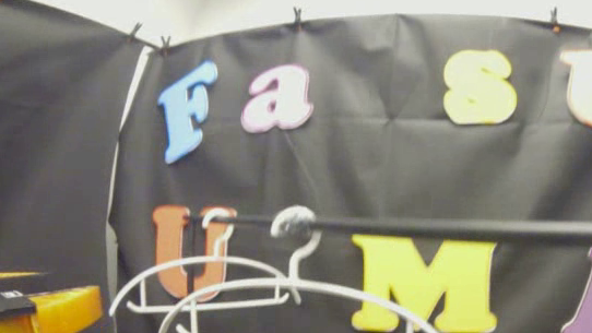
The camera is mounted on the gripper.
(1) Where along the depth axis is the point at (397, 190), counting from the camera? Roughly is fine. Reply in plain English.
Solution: From the viewpoint of this photo, the point at (397, 190) is 0.77 m away.
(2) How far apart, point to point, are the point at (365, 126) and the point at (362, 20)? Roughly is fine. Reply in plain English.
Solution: Going straight from the point at (365, 126) to the point at (362, 20) covers 0.40 m.
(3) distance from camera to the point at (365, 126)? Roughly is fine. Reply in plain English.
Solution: Judging by eye, the point at (365, 126) is 0.85 m from the camera.
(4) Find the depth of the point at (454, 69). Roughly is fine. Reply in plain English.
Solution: Along the camera's viewing axis, the point at (454, 69) is 0.83 m out.
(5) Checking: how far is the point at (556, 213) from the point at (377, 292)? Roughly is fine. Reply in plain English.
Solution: The point at (556, 213) and the point at (377, 292) are 0.48 m apart.
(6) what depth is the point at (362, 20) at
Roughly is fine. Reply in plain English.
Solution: From the lens, the point at (362, 20) is about 0.96 m away.
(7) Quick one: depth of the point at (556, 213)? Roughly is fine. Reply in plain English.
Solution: The camera depth at the point at (556, 213) is 0.64 m.
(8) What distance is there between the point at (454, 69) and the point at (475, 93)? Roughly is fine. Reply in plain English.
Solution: In the real scene, the point at (454, 69) and the point at (475, 93) are separated by 0.10 m, point to point.
